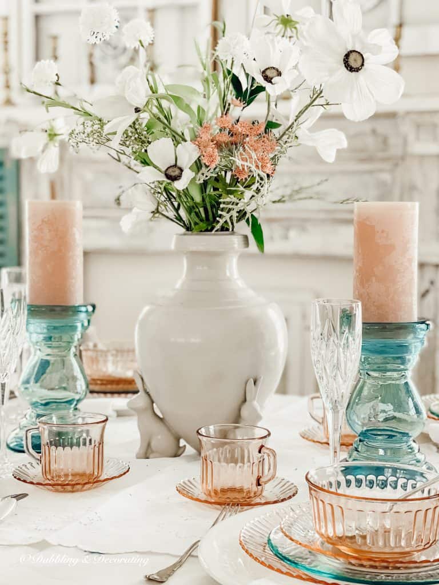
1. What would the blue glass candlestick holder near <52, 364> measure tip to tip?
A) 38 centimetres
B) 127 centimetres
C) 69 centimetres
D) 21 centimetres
D
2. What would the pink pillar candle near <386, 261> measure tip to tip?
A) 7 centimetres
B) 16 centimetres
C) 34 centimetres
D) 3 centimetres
B
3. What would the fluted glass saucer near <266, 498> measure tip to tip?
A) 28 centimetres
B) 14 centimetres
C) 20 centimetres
B
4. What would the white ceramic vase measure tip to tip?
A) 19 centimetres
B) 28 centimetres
B
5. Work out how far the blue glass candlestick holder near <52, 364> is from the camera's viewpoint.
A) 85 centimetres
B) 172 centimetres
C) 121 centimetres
B
